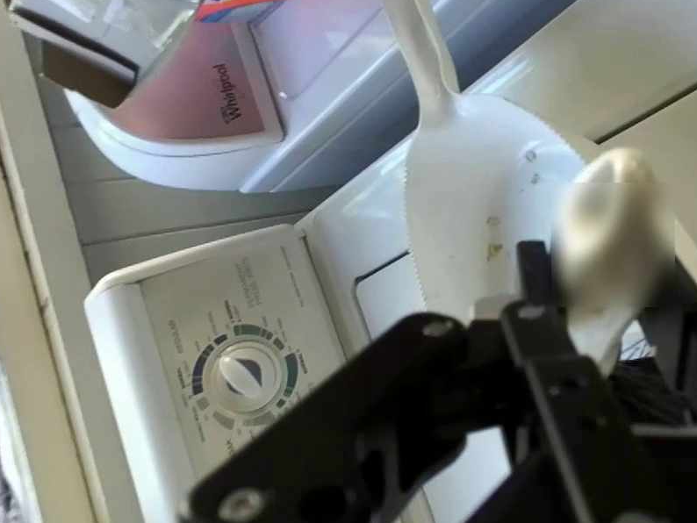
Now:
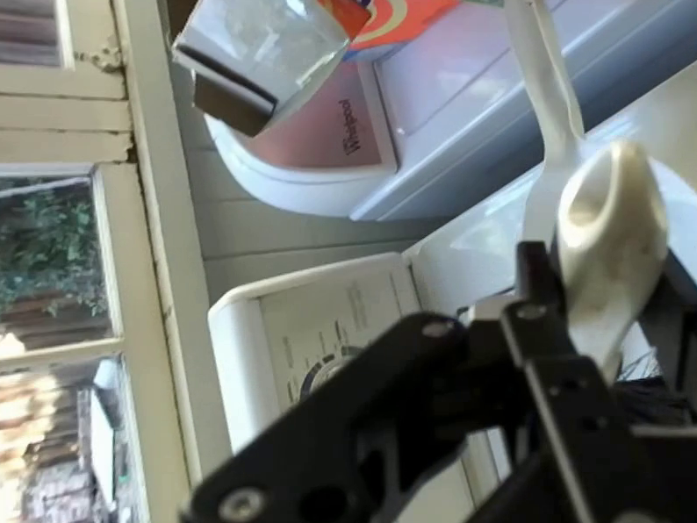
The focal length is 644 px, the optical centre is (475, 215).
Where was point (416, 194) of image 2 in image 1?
[307, 161]
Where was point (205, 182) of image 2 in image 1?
[76, 161]
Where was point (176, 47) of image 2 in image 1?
[13, 10]
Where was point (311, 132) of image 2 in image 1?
[184, 100]
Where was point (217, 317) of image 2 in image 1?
[94, 304]
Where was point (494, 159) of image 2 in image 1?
[385, 120]
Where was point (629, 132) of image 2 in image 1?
[508, 84]
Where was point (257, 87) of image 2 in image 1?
[113, 52]
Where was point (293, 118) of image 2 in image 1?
[161, 85]
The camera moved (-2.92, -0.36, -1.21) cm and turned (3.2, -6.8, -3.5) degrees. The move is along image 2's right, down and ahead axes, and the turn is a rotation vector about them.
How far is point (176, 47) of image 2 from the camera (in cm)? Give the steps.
Same point in image 1: (13, 10)
Lens distortion: small
With the camera's turn undone = (13, 10) rotated by (-3.2, 6.8, 3.5) degrees = (137, 39)
Disparity in x = 137 − 176 = -39 px
Pixels from centre = 137 − 475 = -338 px
Depth = (focal length × move right − pixels from centre × move ahead) / disparity = (644 × (-2.92) − (-338) × (-1.21)) / (-39) = (-1880.48 − 408.98) / (-39) = -2289.46 / (-39) = 58.7 cm
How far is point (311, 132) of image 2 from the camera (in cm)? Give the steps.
Same point in image 1: (184, 100)
Lens distortion: small
With the camera's turn undone = (184, 100) rotated by (-3.2, 6.8, 3.5) degrees = (280, 127)
Disparity in x = 280 − 311 = -31 px
Pixels from centre = 280 − 475 = -195 px
Depth = (focal length × move right − pixels from centre × move ahead) / disparity = (644 × (-2.92) − (-195) × (-1.21)) / (-31) = (-1880.48 − 235.95) / (-31) = -2116.43 / (-31) = 68.3 cm
